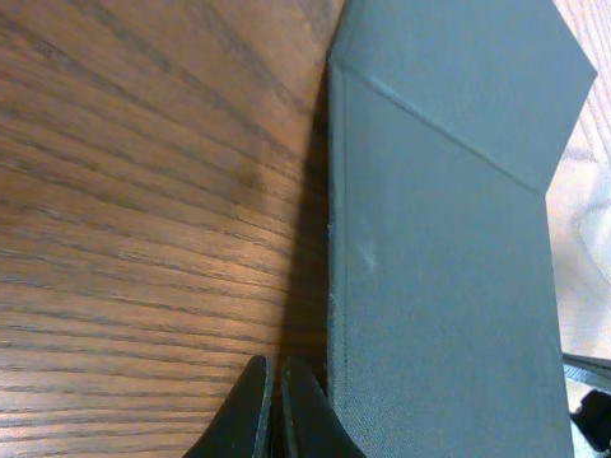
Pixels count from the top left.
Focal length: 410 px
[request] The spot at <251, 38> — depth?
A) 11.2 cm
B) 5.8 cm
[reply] A)
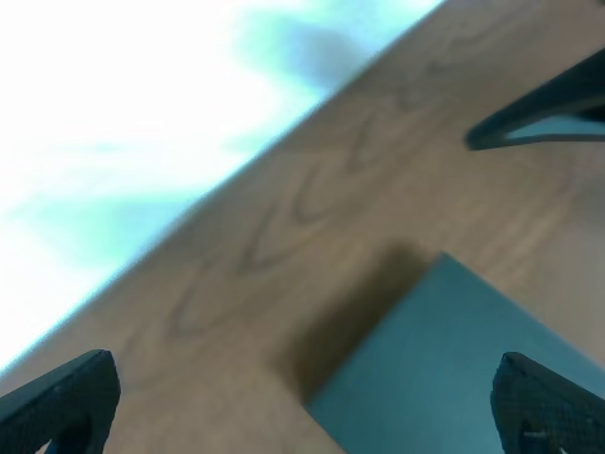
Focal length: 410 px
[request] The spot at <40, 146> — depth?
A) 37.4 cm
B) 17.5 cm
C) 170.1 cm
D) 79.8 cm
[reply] A)
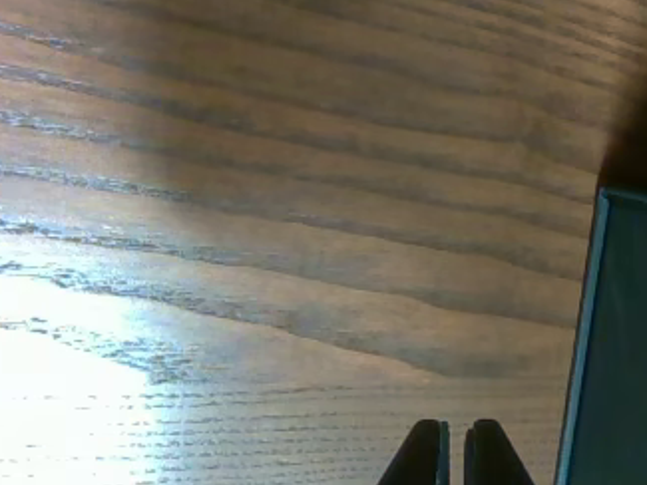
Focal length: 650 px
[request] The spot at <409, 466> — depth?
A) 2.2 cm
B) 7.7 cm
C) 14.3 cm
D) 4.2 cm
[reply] B)
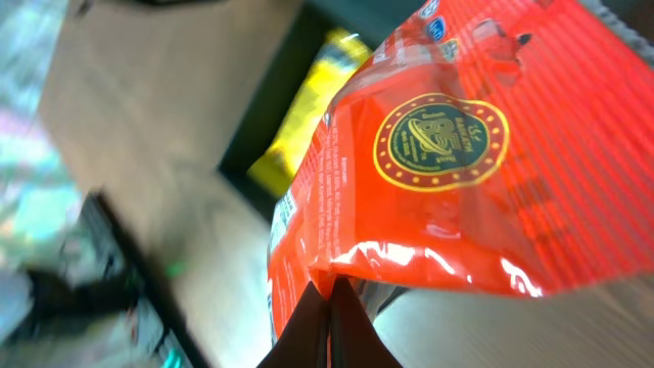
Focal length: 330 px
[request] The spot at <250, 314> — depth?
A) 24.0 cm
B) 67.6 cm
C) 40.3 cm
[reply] C)
